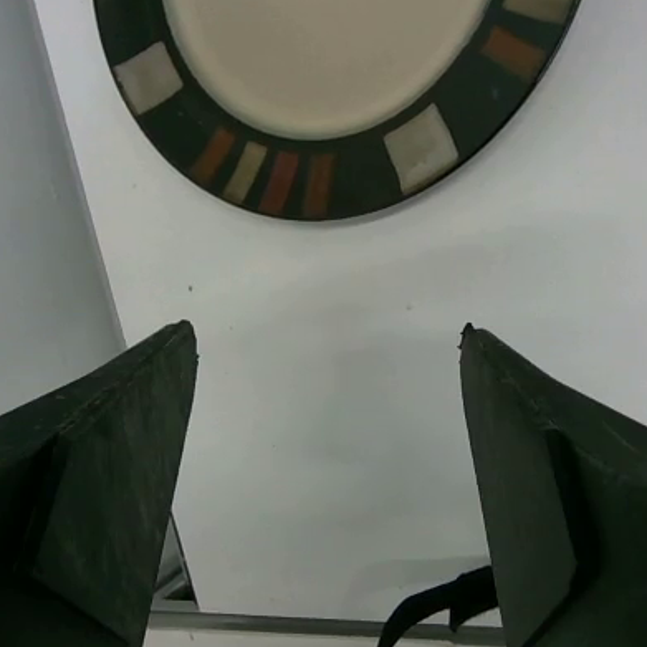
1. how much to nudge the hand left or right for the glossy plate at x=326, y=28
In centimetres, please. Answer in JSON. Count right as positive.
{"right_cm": -0.5}
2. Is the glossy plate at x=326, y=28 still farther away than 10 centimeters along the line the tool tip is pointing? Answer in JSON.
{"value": true}
